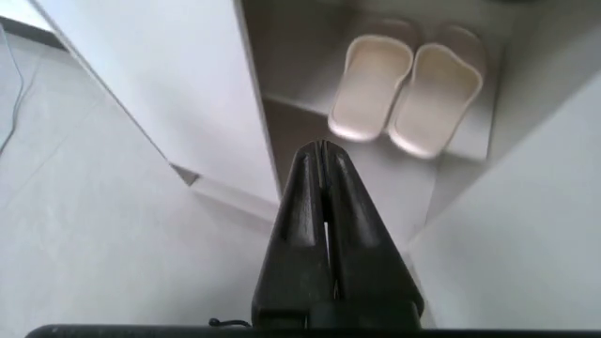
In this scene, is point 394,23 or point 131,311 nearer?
point 394,23

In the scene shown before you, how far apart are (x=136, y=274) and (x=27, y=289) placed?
0.912 feet

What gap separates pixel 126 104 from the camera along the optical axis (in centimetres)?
56.3

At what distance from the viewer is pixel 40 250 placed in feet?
2.601

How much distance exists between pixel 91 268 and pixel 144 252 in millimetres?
136

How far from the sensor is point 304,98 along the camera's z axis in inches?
18.25

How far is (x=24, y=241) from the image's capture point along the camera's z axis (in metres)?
0.805

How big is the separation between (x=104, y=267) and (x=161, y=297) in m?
0.177

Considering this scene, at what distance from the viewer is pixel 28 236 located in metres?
0.812

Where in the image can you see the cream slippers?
[372,86]

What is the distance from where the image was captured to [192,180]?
0.827 metres

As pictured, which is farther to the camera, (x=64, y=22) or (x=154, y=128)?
(x=154, y=128)

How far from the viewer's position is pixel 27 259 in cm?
78.5

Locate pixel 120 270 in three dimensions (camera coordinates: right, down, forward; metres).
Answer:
(-0.435, 0.249, 0.748)

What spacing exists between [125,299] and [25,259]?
12.17 inches

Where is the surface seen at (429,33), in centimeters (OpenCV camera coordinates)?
(20.3, -21.1, 47.1)

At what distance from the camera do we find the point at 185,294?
0.713 metres
